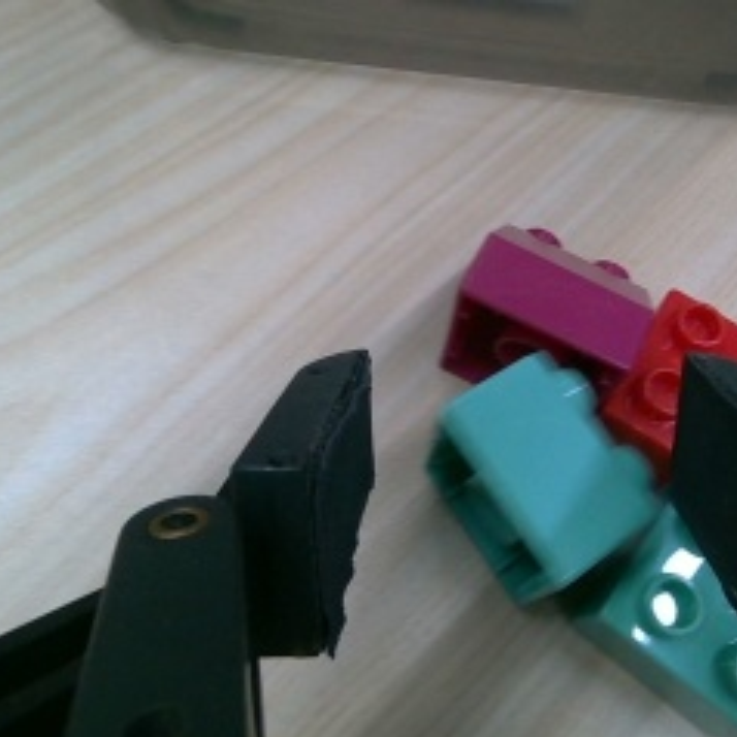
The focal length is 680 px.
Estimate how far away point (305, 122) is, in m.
0.162
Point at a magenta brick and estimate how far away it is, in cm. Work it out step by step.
Location: (555, 301)
Endpoints: (463, 285), (631, 365)
Apparent size = sqrt((631 - 463)^2 + (365 - 285)^2) = 186 px
True size: about 3.1 cm
Depth = focal length * true size / apparent size = 680 * 3.1 / 186 = 11.3 cm
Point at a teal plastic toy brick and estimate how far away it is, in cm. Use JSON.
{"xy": [543, 487], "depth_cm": 9.4}
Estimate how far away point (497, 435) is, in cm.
9.3
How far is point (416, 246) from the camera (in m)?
0.152
